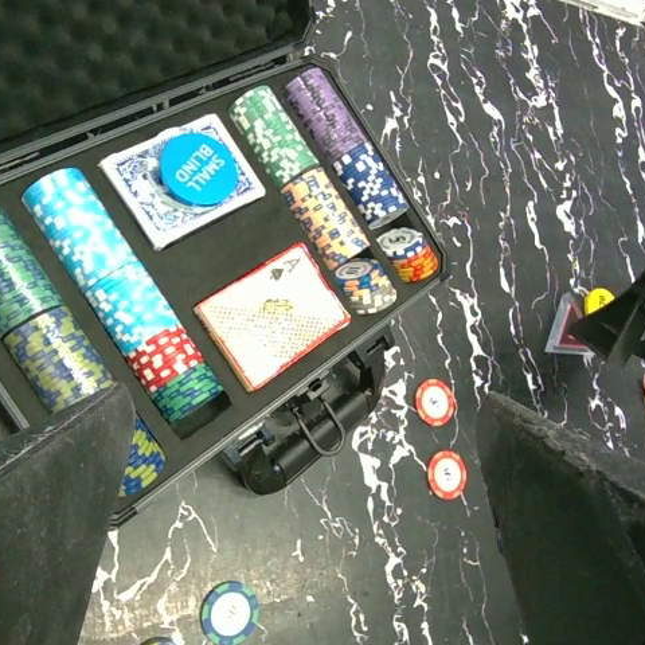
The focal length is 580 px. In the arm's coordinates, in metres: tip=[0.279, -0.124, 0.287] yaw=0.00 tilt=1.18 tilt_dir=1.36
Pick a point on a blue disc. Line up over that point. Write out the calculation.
Blue disc: at (195, 164)
Going straight down, the gripper lands at: (120, 446)
Gap right in the picture ≈ 0.019 m
Gap up in the picture ≈ 0.172 m
Picture right, in the arm's axes = (cos(yaw), sin(yaw)) = (cos(0.00), sin(0.00)) = (1.000, 0.000)
Picture up, in the arm's axes = (-sin(yaw), cos(yaw)) = (0.000, 1.000)
Move = gap right × picture right + gap up × picture up = 0.019 × (1.000, 0.000) + 0.172 × (0.000, 1.000) = (0.019, 0.172) m
New position = tip + move = (0.279, -0.124) + (0.019, 0.172) = (0.298, 0.048) m
Length of the move = √(0.019² + 0.172²) = 0.173 m
Lined up to begin with (within 0.02 m)? 0.173 ≥ 0.02, so no
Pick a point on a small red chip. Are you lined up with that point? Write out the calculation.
Small red chip: at (436, 403)
Going straight down, the gripper lands at: (120, 446)
Gap right in the picture ≈ 0.257 m
Gap up in the picture ≈ 0.043 m
Picture right, in the arm's axes = (cos(yaw), sin(yaw)) = (cos(0.00), sin(0.00)) = (1.000, 0.000)
Picture up, in the arm's axes = (-sin(yaw), cos(yaw)) = (0.000, 1.000)
Move = gap right × picture right + gap up × picture up = 0.257 × (1.000, 0.000) + 0.043 × (0.000, 1.000) = (0.257, 0.043) m
New position = tip + move = (0.279, -0.124) + (0.257, 0.043) = (0.536, -0.081) m
Length of the move = √(0.257² + 0.043²) = 0.261 m
Lined up (within 0.02 m)? 0.261 ≥ 0.02, so no
